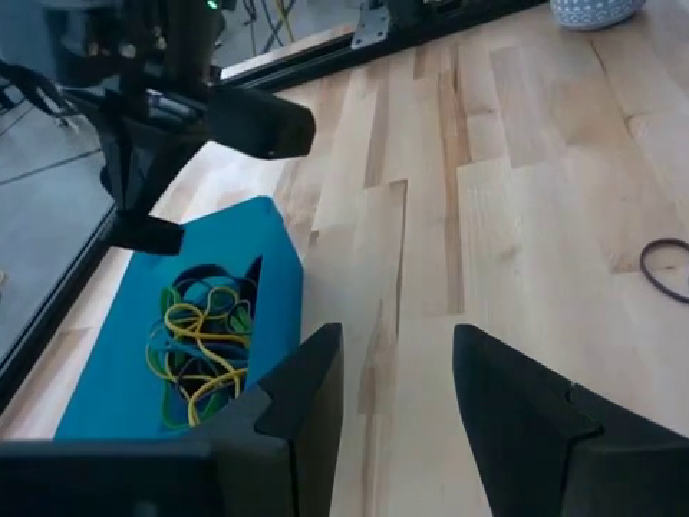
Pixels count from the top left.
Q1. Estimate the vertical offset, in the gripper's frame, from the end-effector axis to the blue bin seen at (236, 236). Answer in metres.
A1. Down 0.050 m.

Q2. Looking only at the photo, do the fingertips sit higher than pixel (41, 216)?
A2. No.

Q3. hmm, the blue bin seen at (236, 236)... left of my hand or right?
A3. Left.

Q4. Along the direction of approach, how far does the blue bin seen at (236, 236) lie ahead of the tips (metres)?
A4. Approx. 0.256 m.

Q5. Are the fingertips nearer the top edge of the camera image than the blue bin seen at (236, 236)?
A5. No.

